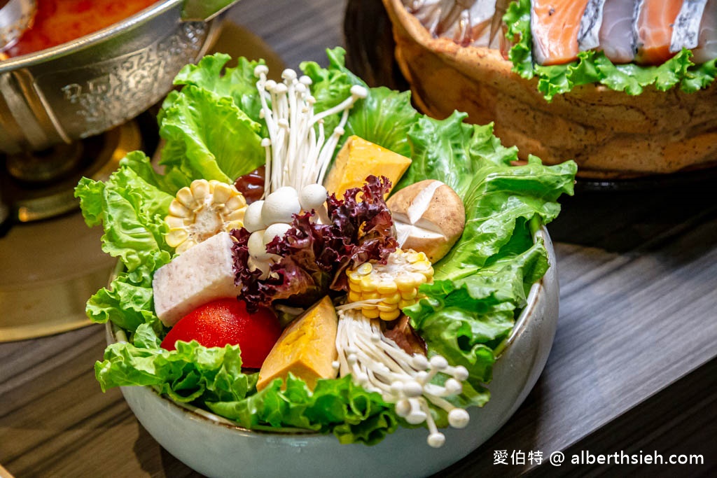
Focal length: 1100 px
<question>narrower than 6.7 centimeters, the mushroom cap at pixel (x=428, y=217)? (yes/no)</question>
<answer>yes</answer>
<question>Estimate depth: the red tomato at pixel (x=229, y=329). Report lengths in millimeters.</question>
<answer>roughly 516 millimeters</answer>
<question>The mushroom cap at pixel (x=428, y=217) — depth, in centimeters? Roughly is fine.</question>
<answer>roughly 54 centimeters</answer>
